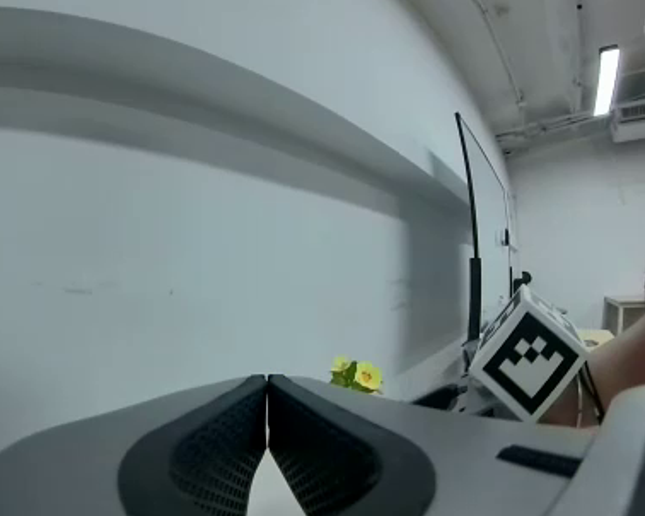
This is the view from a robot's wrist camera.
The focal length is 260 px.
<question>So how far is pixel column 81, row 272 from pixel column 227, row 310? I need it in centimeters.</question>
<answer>30.9</answer>
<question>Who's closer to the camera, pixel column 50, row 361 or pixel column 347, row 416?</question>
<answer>pixel column 347, row 416</answer>
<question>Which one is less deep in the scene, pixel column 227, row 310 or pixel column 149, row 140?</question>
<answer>pixel column 149, row 140</answer>
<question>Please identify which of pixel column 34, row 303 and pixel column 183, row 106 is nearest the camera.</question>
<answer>pixel column 34, row 303</answer>
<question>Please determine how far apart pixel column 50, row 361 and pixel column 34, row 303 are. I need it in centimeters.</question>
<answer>10.8</answer>
